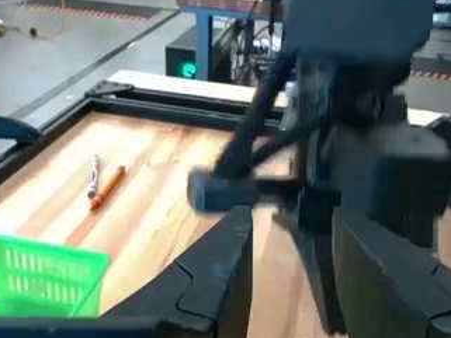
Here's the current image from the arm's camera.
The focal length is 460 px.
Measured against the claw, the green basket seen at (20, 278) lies left.
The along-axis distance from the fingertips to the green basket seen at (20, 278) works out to 22.1 cm.
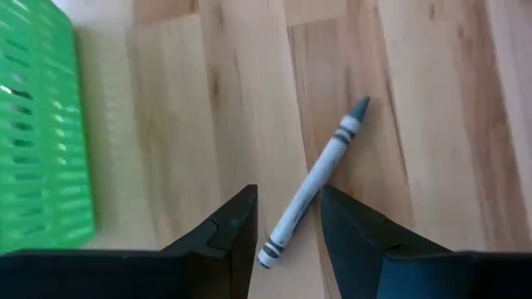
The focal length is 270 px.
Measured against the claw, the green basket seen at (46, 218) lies left.
